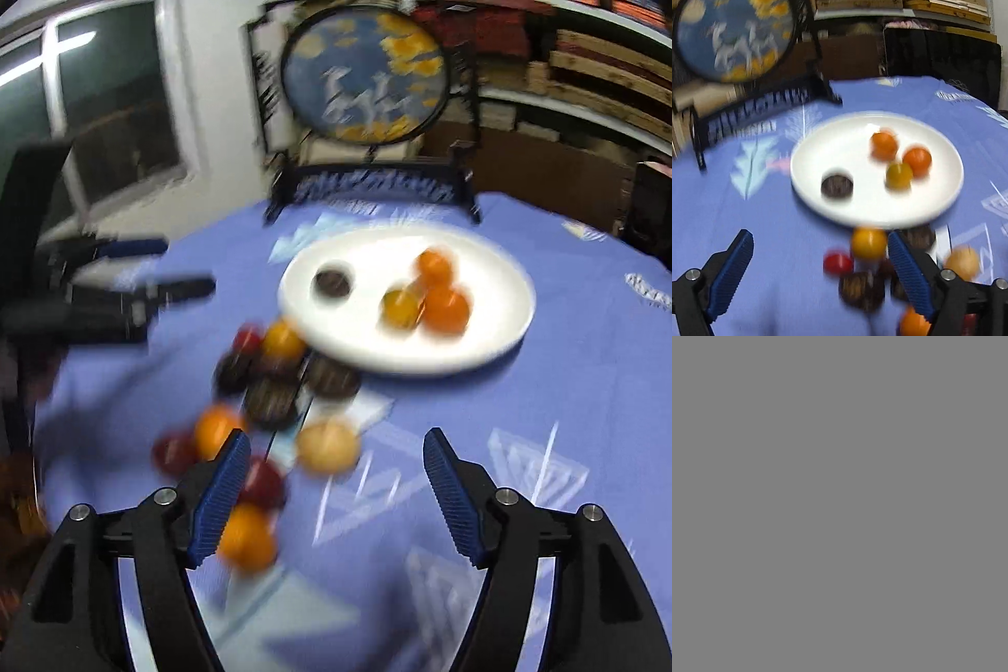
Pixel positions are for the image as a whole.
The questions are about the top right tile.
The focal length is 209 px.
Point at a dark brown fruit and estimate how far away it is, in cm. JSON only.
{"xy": [837, 186], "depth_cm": 25.8}
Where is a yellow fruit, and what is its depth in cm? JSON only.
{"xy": [898, 175], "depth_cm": 25.0}
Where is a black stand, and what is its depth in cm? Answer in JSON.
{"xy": [761, 107], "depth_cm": 48.4}
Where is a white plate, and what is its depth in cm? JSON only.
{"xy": [850, 207], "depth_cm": 25.9}
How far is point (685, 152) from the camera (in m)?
0.477
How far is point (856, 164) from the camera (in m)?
0.322
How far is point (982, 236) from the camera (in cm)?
19.4
